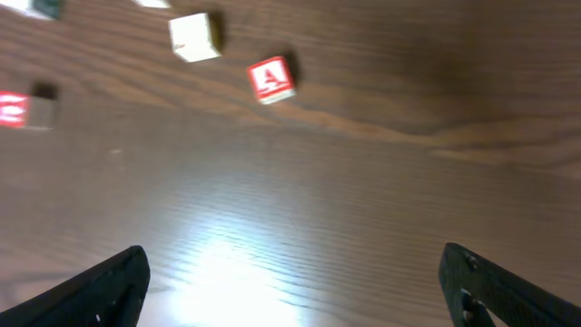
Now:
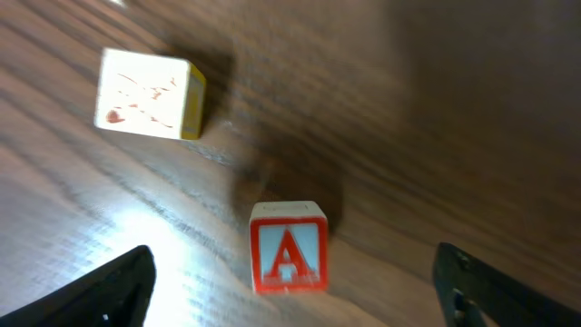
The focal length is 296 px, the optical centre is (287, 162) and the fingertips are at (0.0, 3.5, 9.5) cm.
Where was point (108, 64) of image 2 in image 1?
[172, 25]
